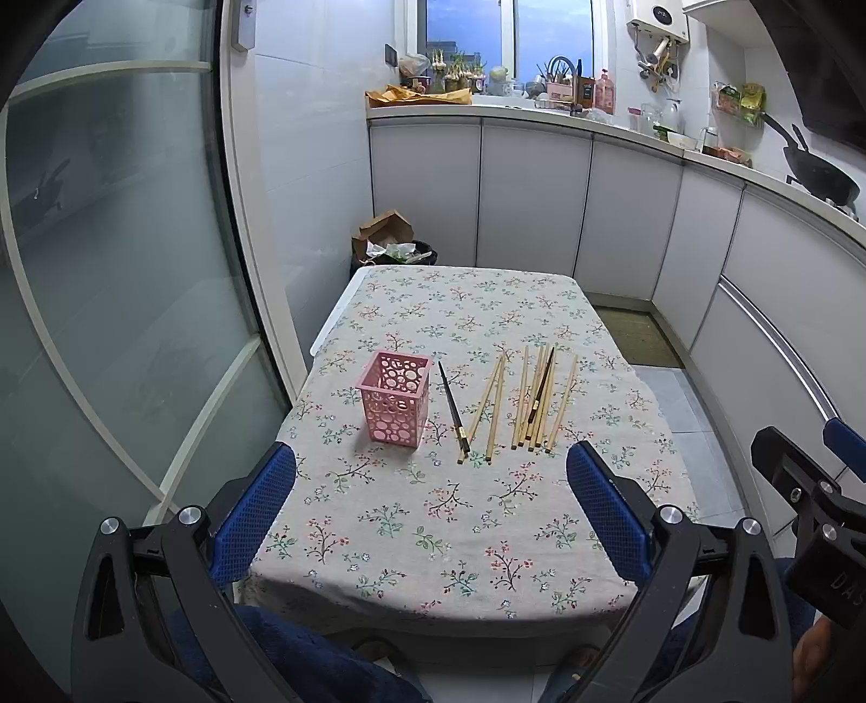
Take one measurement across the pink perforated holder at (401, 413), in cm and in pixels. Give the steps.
Physical size ≈ 12.0 cm
Edges: (386, 442), (398, 353)
Apparent size = √((398 - 386)² + (442 - 353)²) = 90 px
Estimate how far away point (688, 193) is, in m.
0.872
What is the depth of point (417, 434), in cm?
41.6
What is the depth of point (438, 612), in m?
0.263
